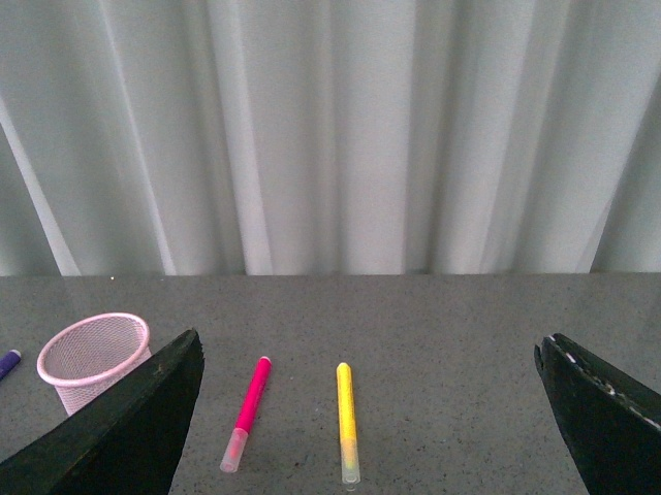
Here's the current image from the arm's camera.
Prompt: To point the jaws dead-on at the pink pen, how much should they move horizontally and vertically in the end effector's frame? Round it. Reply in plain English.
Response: Shift 9 centimetres left and 27 centimetres down.

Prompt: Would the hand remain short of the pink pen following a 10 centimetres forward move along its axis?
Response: yes

